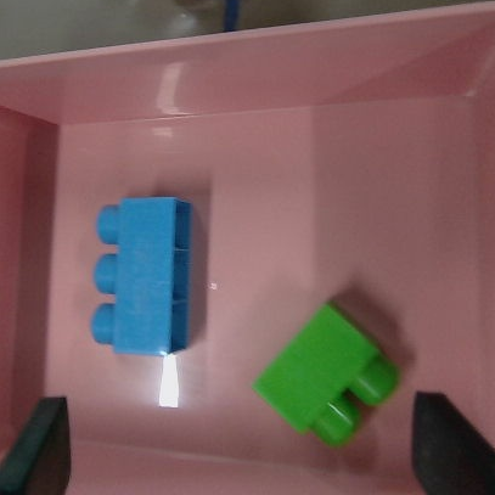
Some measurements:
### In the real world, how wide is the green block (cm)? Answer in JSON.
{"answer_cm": 6.3}

